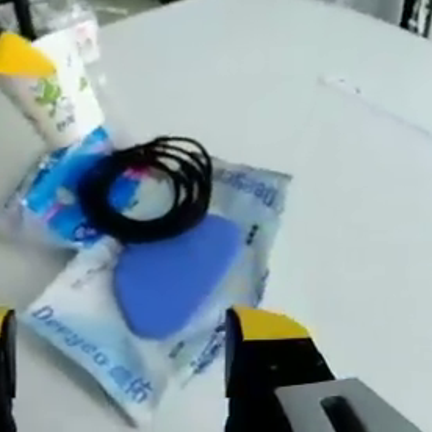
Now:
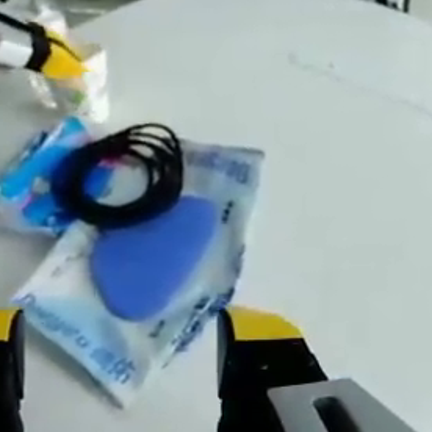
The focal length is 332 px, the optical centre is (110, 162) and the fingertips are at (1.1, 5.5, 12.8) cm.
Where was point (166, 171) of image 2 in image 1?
[194, 187]
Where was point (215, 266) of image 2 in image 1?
[237, 290]
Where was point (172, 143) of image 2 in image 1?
[202, 159]
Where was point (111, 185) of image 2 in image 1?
[137, 197]
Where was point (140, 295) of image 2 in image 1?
[160, 313]
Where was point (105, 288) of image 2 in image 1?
[126, 304]
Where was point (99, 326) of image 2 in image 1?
[118, 343]
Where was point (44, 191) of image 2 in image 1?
[71, 201]
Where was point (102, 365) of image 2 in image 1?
[119, 384]
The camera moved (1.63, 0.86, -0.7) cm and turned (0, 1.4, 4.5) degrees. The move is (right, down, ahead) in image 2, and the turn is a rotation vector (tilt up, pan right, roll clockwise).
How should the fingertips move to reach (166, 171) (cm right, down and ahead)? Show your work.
In image 1: (194, 187)
Lens distortion: too large to triangulate
Depth by eye: about 26.7 cm
Right of the camera = (x - centre x) * depth / focal length = (166 - 110) * 26.7 / 332 = 4.5 cm
Down from the camera = (y - centre y) * depth / focal length = (171 - 162) * 26.7 / 332 = 0.7 cm
From the fingertips = (right, down, depth) - fingertips = (4.5, 0.7, 26.7) - (1.1, 5.5, 12.8) = (3.4, -4.8, 13.9) cm
Between the fingers? no
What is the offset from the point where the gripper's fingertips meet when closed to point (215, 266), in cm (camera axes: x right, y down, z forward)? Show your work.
In image 1: (237, 290)
Lens distortion: too large to triangulate
Depth by eye: about 21.3 cm
Right of the camera: about 7.2 cm
Down from the camera: about 7.2 cm
From the fingertips = (right, down, depth) - fingertips = (7.2, 7.2, 21.3) - (1.1, 5.5, 12.8) = (6.1, 1.7, 8.5) cm
Between the fingers? no
